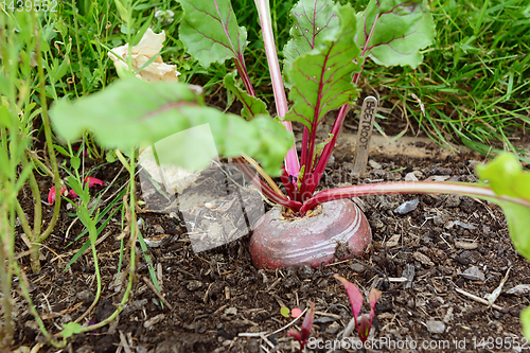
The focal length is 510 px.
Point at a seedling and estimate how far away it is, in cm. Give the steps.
Location: (358, 305)
Endpoints: (336, 274), (366, 339)
Size in the image = sqrt((366 - 336)**2 + (339 - 274)**2) = 72 px
Physical size ~ 4.4 cm
Distance = focal length * physical size / size in the image = 510 * 4.4 / 72 = 31.2 cm
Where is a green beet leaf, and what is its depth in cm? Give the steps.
Location: (164, 120)
Endpoints: (52, 107), (292, 143)
Size in the image = sqrt((292 - 52)**2 + (143 - 107)**2) = 243 px
Physical size ~ 11.8 cm
Distance = focal length * physical size / size in the image = 510 * 11.8 / 243 = 24.8 cm
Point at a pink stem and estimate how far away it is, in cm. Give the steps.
Location: (328, 149)
Endpoints: (311, 193), (347, 104)
Size in the image = sqrt((347 - 311)**2 + (193 - 104)**2) = 96 px
Physical size ~ 7.4 cm
Distance = focal length * physical size / size in the image = 510 * 7.4 / 96 = 39.3 cm
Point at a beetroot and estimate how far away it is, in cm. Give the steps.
Location: (310, 236)
Endpoints: (250, 247), (369, 226)
Size in the image = sqrt((369 - 250)**2 + (247 - 226)**2) = 121 px
Physical size ~ 8.8 cm
Distance = focal length * physical size / size in the image = 510 * 8.8 / 121 = 37.1 cm
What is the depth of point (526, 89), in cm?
52.1
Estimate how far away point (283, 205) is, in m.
0.39
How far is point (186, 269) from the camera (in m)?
0.38
